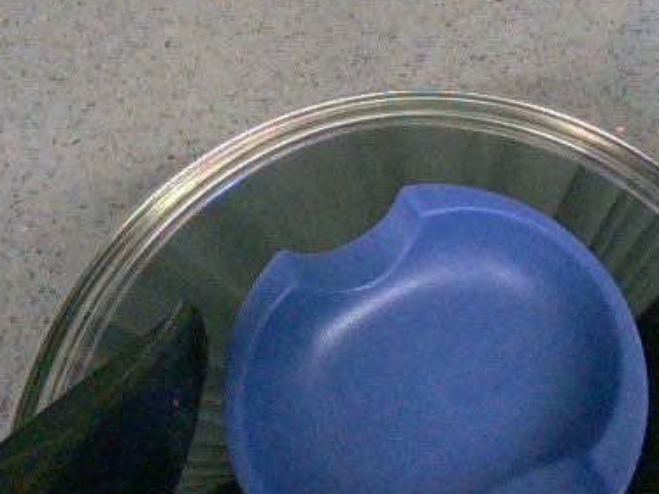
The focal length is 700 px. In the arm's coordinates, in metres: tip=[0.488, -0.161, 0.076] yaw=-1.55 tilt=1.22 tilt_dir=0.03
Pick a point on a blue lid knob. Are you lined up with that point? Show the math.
Blue lid knob: pixel (435, 388)
Spot straight below the gripper: (475, 342)
Gap right in the image ≈ -0.006 m
Gap up in the image ≈ -0.007 m
Image right, in the arm's axes = (cos(yaw), sin(yaw)) = (cos(-1.55), sin(-1.55)) = (0.021, -1.000)
Image up, in the arm's axes = (-sin(yaw), cos(yaw)) = (1.000, 0.021)
Move = gap right * image right + gap up * image up = -0.006 * (0.021, -1.000) + (-0.007) * (1.000, 0.021) = (-0.007, 0.006) m
Goal = tip + move = (0.488, -0.161) + (-0.007, 0.006) = (0.481, -0.155) m
Distance to move = sqrt((-0.007)^2 + 0.006^2) = 0.009 m
Lined up (within 0.02 m)? 0.009 < 0.02, so yes
